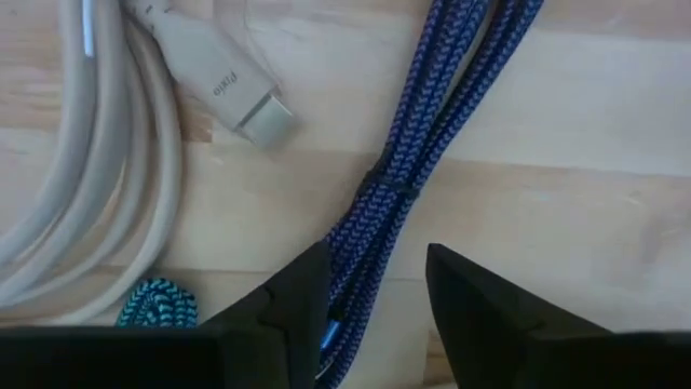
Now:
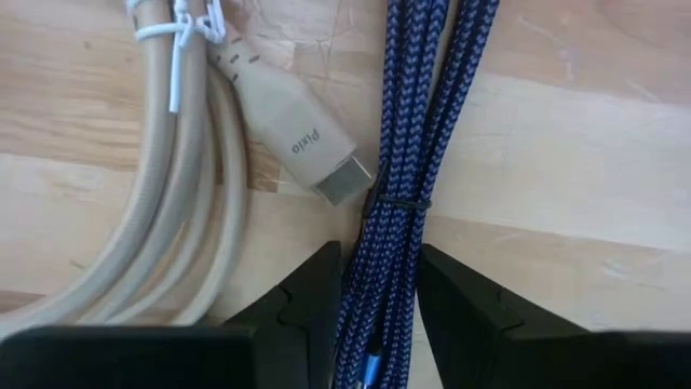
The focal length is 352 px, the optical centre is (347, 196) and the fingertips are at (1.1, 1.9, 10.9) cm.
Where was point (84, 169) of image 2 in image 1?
[21, 133]
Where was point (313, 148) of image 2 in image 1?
[233, 89]
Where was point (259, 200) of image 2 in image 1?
[195, 151]
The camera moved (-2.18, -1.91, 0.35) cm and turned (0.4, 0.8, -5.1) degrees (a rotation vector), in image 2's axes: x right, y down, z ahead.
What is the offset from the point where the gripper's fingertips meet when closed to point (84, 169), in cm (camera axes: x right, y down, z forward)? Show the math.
Same point in image 1: (21, 133)
Lens distortion: small
With the camera's turn undone = (21, 133) rotated by (-0.4, -0.8, 5.1) degrees = (19, 105)
Shift in x = 19 - 84 = -65 px
Pixels from centre = 19 - 347 = -328 px
Depth = (focal length * move right - pixels from centre * move ahead) / shift = (352 * (-2.18) - (-328) * 0.35) / (-65) = (-767.36 - (-114.8)) / (-65) = -652.56 / (-65) = 10.0 cm
Right of the camera = (x - centre x) * depth / focal length = (84 - 347) * 10.0 / 352 = -7.5 cm
Down from the camera = (y - centre y) * depth / focal length = (169 - 196) * 10.0 / 352 = -0.8 cm
From the fingertips = (right, down, depth) - fingertips = (-7.5, -0.8, 10.0) - (1.1, 1.9, 10.9) = (-8.6, -2.7, -0.9) cm
Would the fingertips close on that exact spot? no
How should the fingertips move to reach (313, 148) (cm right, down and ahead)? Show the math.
Same point in image 1: (233, 89)
Lens distortion: small
With the camera's turn undone = (233, 89) rotated by (-0.4, -0.8, 5.1) degrees = (238, 81)
Shift in x = 238 - 313 = -75 px
Pixels from centre = 238 - 347 = -109 px
Depth = (focal length * move right - pixels from centre * move ahead) / shift = (352 * (-2.18) - (-109) * 0.35) / (-75) = (-767.36 - (-38.15)) / (-75) = -729.21 / (-75) = 9.7 cm
Right of the camera = (x - centre x) * depth / focal length = (313 - 347) * 9.7 / 352 = -0.9 cm
Down from the camera = (y - centre y) * depth / focal length = (148 - 196) * 9.7 / 352 = -1.3 cm
From the fingertips = (right, down, depth) - fingertips = (-0.9, -1.3, 9.7) - (1.1, 1.9, 10.9) = (-2.0, -3.2, -1.2) cm
Would the fingertips close on that exact spot? no
